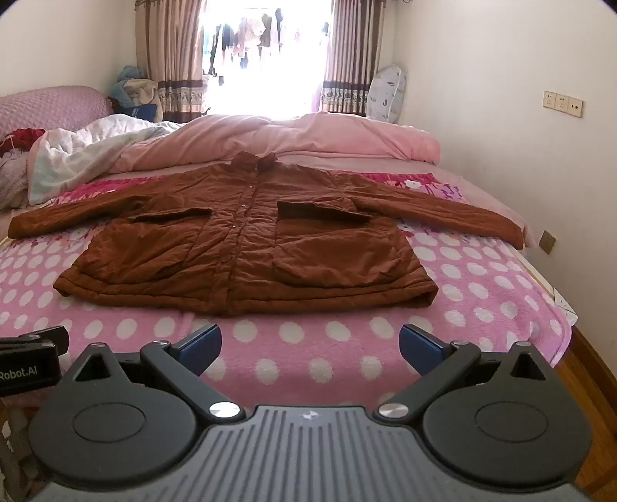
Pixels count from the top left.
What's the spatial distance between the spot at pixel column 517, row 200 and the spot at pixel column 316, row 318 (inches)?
56.7
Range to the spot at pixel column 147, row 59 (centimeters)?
208.4
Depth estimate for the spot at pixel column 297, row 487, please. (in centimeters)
3.7
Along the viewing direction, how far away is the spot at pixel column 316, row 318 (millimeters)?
333
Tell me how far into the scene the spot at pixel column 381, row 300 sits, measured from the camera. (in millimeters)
345
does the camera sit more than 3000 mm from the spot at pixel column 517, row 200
No.
